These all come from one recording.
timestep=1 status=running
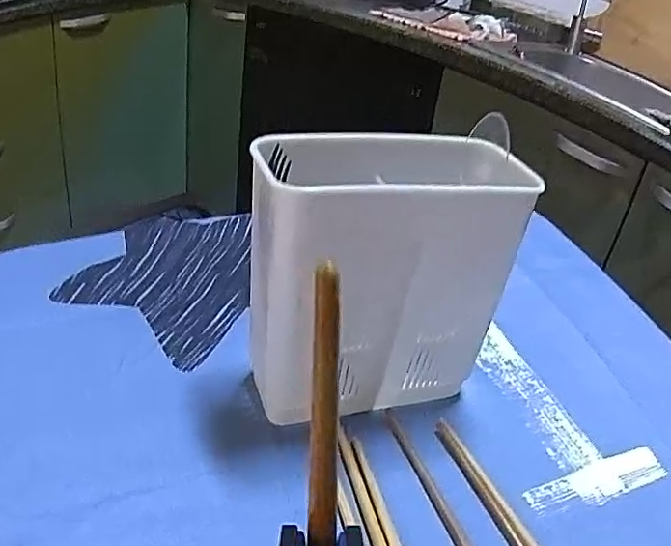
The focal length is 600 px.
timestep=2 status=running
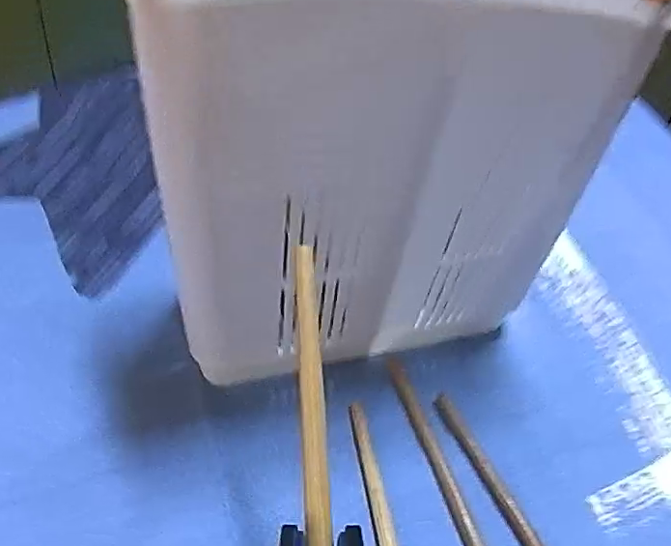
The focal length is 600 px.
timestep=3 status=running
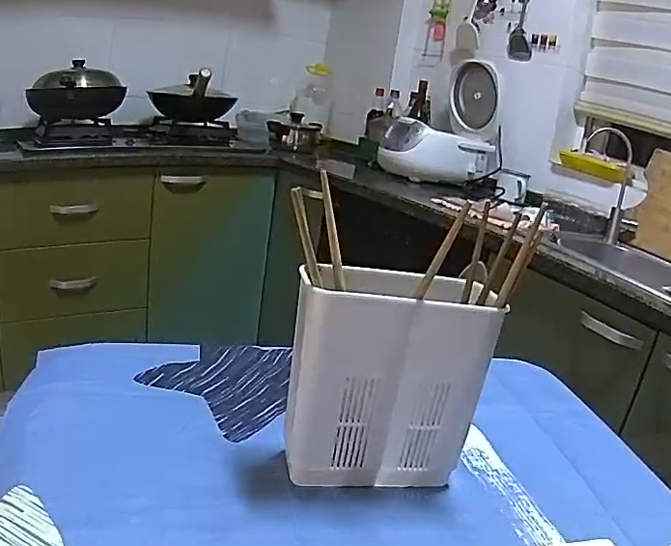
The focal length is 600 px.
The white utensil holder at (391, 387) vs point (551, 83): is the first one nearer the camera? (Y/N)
Y
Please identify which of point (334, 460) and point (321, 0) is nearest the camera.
Point (334, 460)
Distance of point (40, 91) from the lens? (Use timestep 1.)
~54.2 in
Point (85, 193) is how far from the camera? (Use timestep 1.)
~64.9 in
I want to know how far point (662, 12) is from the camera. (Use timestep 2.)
~5.1 in
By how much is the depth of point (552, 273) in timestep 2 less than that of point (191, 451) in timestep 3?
6.6 in
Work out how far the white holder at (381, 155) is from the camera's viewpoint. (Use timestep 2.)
~5.8 in
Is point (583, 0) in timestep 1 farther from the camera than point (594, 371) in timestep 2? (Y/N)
Y
